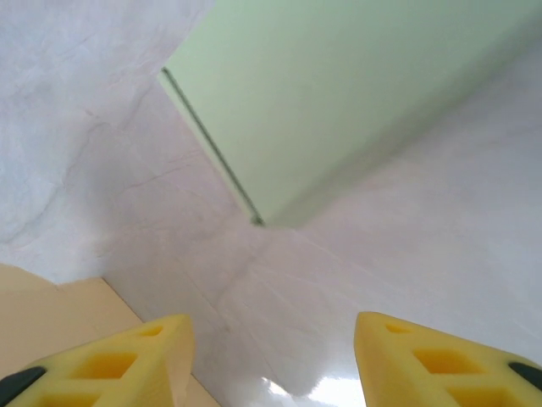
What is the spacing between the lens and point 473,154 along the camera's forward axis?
0.494 feet

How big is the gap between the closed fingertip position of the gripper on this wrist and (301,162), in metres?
0.07

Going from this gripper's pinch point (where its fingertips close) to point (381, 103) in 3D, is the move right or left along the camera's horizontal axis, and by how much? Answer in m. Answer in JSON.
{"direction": "right", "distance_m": 0.043}

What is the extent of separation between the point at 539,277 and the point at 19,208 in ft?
1.30

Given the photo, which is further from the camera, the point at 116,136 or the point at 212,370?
the point at 116,136

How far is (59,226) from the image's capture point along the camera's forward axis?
0.29m

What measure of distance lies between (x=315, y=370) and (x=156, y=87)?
21.1cm

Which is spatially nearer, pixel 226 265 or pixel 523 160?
pixel 523 160

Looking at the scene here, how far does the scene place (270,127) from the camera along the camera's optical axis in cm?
15.0

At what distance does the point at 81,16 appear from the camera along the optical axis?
26.7 cm

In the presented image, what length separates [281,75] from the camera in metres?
0.15

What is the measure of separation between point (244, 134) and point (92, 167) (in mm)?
171

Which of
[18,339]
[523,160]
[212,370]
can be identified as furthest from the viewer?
[212,370]

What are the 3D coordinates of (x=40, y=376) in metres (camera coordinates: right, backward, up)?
(-0.042, -0.061, -0.032)

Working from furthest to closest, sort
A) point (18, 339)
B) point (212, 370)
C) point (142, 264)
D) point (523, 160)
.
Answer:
point (142, 264)
point (212, 370)
point (18, 339)
point (523, 160)

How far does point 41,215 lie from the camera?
0.30 metres

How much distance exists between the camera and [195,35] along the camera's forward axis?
0.17 metres

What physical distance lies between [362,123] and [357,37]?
3.4 centimetres

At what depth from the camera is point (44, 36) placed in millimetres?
290

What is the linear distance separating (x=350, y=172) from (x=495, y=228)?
6.9cm

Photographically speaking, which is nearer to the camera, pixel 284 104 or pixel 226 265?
pixel 284 104

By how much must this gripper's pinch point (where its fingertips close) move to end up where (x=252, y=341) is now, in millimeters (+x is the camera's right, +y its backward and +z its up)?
(-10, -114, -50)

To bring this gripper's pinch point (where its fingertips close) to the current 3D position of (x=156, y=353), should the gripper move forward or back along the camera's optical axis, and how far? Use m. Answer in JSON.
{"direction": "back", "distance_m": 0.024}

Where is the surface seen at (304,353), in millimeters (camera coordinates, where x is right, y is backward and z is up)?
(22, -191, -86)

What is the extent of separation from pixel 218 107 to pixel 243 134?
0.02 meters

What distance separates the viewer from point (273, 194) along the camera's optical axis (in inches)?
5.93

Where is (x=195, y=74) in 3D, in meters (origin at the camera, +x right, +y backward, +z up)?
(-0.036, -0.168, 0.066)
